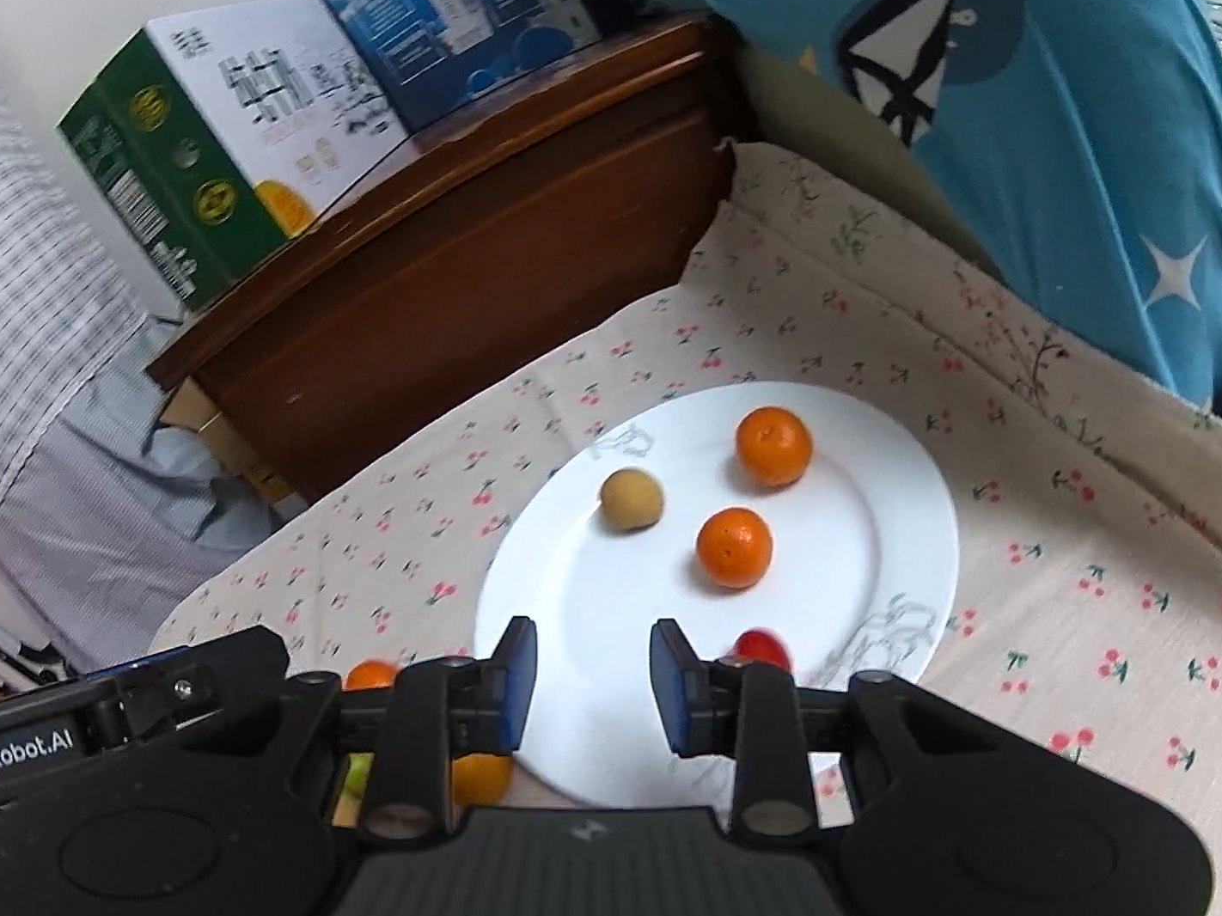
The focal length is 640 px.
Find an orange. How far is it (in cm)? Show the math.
Position in the image: (774, 445)
Opposite edges: (745, 417), (802, 474)
Span in the image = √((802 − 745)² + (474 − 417)²) = 81 px
True span ≈ 3.4 cm
Depth = focal length × true span / span in the image = 640 × 3.4 / 81 = 26.9 cm
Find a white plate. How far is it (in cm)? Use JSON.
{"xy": [855, 589], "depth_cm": 21.9}
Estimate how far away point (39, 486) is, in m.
0.515
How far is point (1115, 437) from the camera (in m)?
0.158
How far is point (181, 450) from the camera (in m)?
0.618
